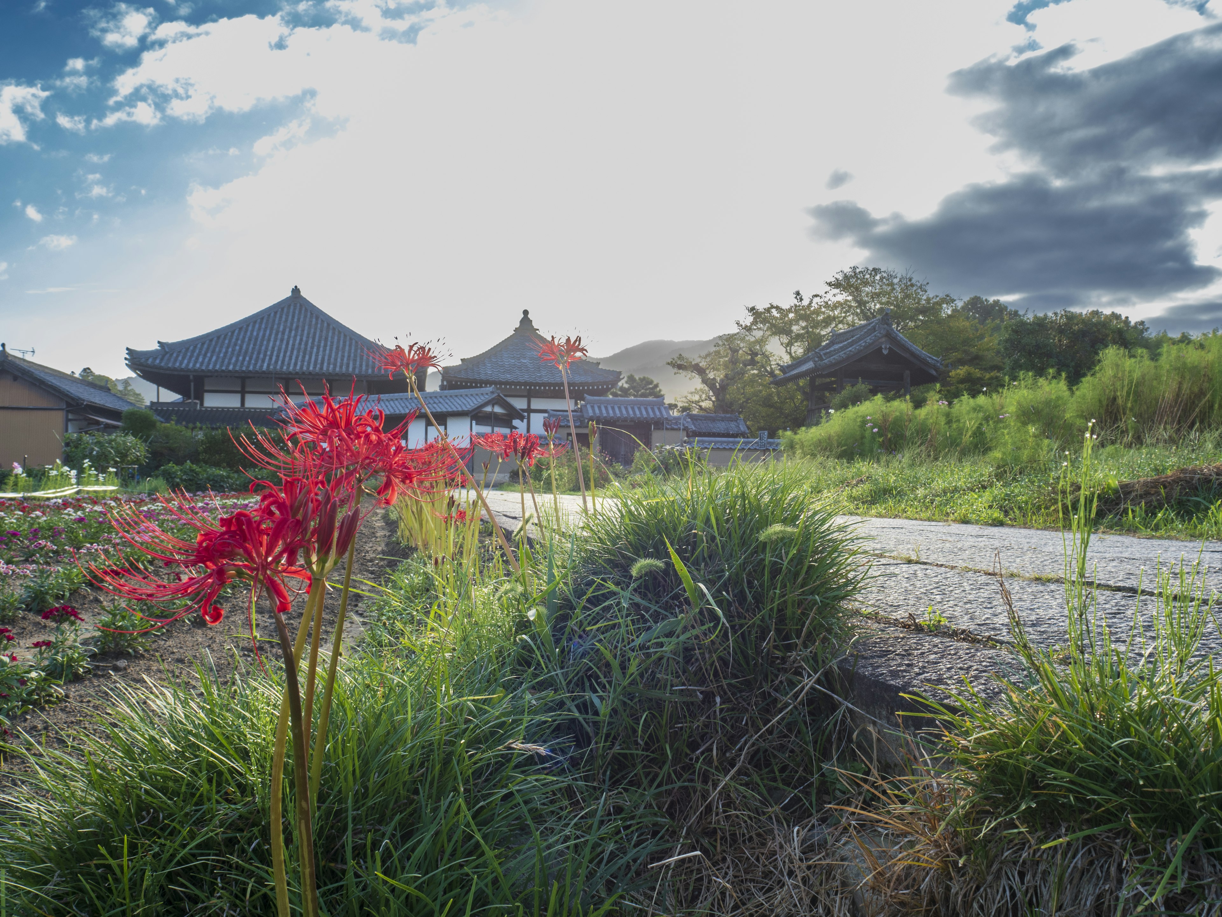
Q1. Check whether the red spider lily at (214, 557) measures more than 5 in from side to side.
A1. Yes.

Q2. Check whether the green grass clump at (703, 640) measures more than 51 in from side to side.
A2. No.

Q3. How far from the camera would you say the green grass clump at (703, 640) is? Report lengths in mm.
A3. 1221

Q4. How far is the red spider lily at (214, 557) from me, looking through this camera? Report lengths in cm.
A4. 65.0

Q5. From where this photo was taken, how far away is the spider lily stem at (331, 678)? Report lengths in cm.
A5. 69.6

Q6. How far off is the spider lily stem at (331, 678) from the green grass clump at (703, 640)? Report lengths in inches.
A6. 26.0

